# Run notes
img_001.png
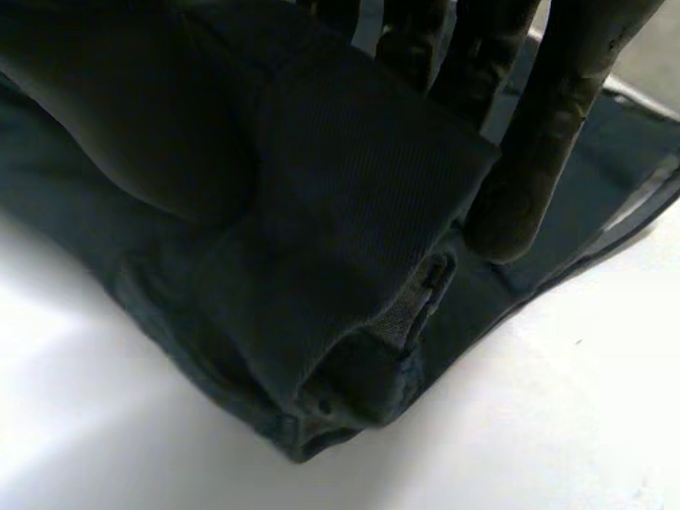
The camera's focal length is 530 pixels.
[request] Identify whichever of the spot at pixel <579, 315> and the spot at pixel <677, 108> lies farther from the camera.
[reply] the spot at pixel <677, 108>
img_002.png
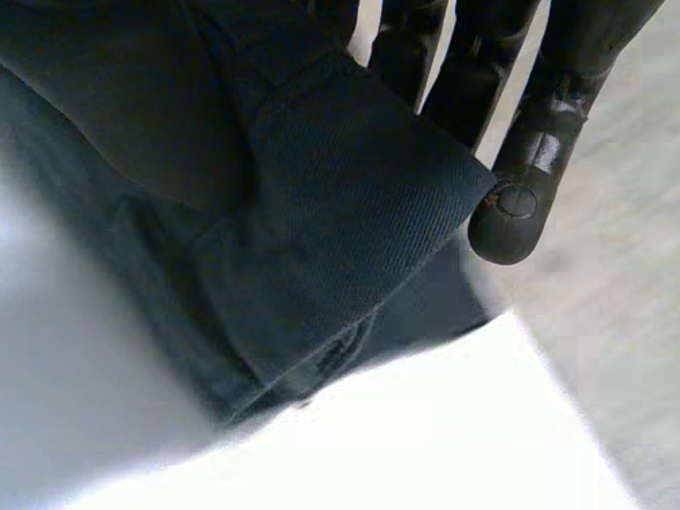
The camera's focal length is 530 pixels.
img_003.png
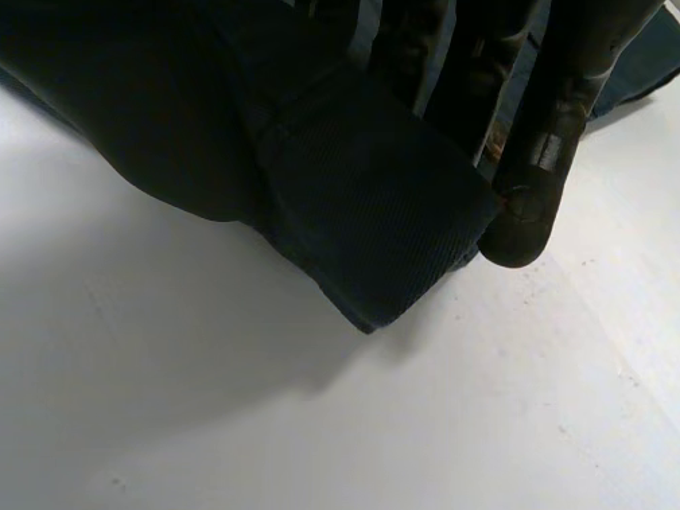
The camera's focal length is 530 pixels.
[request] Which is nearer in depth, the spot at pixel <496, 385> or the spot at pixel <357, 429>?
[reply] the spot at pixel <357, 429>
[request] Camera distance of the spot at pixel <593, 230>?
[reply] approximately 9.1 inches
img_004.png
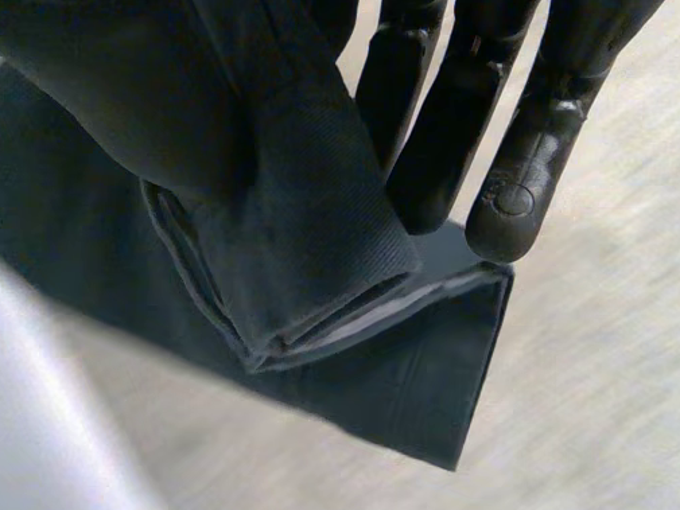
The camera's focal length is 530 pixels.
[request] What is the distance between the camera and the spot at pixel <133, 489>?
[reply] approximately 22.4 inches
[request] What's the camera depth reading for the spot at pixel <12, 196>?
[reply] approximately 23.8 inches
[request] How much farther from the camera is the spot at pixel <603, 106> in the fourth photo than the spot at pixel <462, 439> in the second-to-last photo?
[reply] 17.9 inches
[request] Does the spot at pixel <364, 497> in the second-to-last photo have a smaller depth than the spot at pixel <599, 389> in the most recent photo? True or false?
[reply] true
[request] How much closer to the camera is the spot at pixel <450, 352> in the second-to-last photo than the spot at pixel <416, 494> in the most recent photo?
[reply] 15.9 inches
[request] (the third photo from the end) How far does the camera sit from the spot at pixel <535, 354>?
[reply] approximately 22.6 inches
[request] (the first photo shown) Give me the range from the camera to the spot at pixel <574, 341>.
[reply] approximately 8.4 inches
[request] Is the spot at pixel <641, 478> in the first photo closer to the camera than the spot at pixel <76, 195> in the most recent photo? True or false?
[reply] true
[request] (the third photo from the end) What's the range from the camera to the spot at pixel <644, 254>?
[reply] approximately 20.5 inches
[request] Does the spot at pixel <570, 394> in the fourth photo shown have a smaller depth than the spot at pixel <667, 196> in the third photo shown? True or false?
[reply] false
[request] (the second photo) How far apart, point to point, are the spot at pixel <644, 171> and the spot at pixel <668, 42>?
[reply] approximately 4.9 inches
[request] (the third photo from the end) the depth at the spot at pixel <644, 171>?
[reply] approximately 20.4 inches
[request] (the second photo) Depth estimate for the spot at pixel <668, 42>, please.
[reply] approximately 19.7 inches
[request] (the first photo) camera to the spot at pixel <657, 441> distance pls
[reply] approximately 7.3 inches
